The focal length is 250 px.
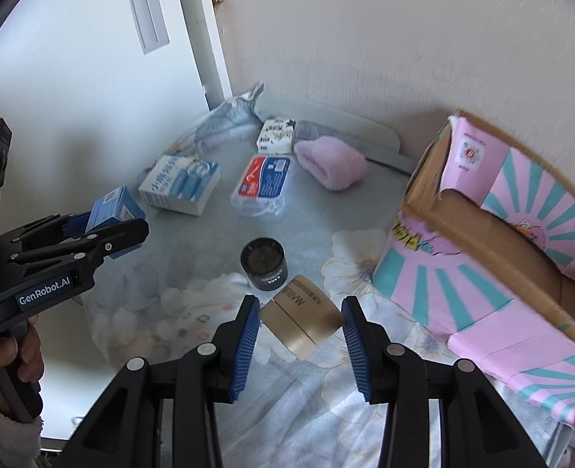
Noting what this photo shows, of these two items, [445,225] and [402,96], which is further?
[402,96]

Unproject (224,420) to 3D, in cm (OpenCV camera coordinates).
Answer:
(-4.9, 13.9, 13.9)

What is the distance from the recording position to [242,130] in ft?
1.11

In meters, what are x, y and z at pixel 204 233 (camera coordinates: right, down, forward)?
(-0.084, -0.001, 0.237)

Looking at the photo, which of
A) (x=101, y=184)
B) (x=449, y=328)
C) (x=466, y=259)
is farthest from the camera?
(x=101, y=184)

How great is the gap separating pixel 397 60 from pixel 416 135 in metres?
0.09

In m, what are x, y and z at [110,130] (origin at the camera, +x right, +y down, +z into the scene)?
(-0.261, -0.151, 0.265)

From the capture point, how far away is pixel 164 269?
0.22 metres

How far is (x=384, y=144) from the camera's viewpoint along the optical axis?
0.27 metres

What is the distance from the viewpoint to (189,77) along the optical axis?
1.061 feet

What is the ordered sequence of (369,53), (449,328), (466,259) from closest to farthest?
(466,259), (449,328), (369,53)

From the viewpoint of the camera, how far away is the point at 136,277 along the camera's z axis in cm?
21.4

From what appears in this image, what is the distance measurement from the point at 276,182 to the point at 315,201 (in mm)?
47

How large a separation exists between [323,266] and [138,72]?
366mm

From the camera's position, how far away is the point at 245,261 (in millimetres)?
184

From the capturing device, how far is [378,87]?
0.745 feet

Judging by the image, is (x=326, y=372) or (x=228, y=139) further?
(x=228, y=139)

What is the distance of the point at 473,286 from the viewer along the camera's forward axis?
0.10 m

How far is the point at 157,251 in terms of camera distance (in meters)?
0.23

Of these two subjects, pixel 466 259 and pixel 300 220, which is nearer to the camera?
pixel 466 259

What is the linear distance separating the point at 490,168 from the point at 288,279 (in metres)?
0.23

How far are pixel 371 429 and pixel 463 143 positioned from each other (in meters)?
0.27

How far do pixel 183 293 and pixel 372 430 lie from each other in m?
0.20
